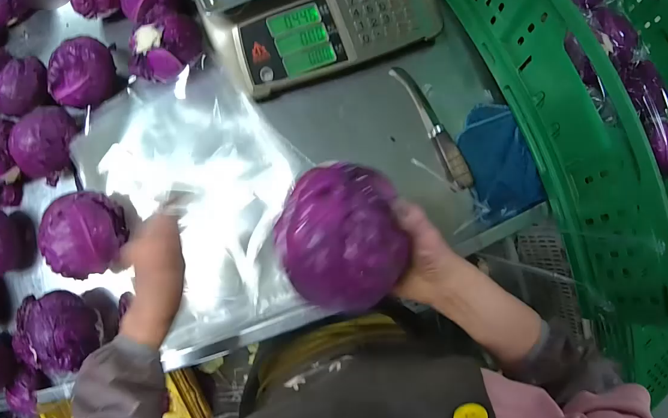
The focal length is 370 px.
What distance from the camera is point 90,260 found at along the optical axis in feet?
1.239

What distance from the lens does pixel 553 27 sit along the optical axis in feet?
1.188

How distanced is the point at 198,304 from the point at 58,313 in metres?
0.196

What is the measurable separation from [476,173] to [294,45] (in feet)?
1.072

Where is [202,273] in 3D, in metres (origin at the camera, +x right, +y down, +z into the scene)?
(-0.176, 0.087, 0.468)

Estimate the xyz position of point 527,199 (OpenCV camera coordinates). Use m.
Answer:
(0.292, -0.018, 0.496)

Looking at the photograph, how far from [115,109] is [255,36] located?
237 millimetres

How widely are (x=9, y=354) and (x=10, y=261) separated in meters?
0.165

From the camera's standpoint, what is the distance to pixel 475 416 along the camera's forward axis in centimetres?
20.4

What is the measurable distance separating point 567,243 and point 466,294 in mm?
281

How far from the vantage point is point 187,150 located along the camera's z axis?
0.475 m

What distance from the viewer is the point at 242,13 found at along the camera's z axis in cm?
43.2

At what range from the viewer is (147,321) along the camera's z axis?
0.295 meters

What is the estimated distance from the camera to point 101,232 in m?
0.385

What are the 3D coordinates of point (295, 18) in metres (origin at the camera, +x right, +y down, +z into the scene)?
(-0.044, -0.260, 0.452)

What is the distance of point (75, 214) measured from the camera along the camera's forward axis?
0.364 m

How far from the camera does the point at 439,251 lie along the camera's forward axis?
0.919 feet
